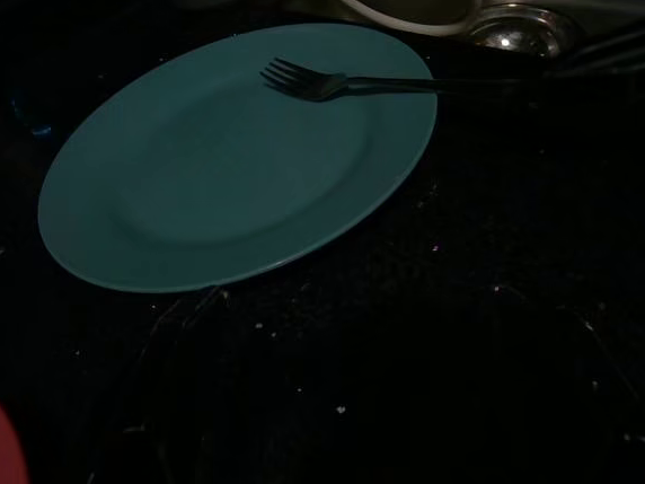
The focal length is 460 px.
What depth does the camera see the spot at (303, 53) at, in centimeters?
Around 27.4 cm.
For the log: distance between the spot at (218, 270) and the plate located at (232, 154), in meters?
Around 0.086 m.
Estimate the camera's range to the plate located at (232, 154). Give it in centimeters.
Around 23.7 cm.
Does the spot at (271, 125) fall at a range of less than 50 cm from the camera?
Yep.
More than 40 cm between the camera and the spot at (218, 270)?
Nope.
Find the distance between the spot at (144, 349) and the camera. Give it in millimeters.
Around 82 mm.
